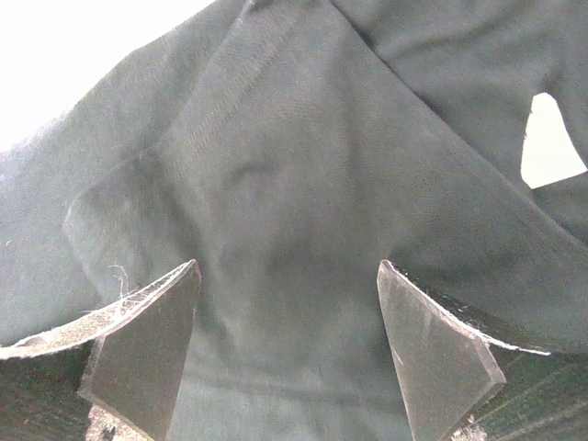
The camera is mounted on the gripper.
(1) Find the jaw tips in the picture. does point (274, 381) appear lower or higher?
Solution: lower
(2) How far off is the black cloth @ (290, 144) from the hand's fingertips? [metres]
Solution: 0.056 m
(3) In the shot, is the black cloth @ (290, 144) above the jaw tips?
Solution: yes
